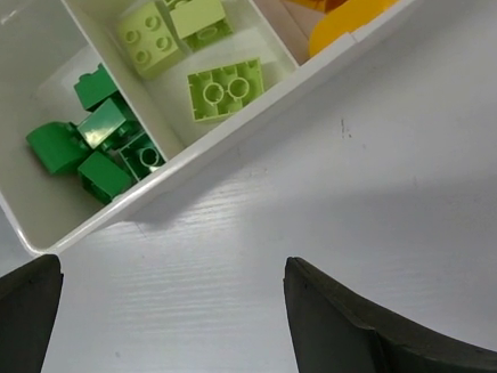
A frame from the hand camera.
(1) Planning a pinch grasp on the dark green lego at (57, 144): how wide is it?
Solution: About 3.3 cm.
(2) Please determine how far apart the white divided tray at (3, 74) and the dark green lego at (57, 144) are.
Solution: About 6.4 cm.
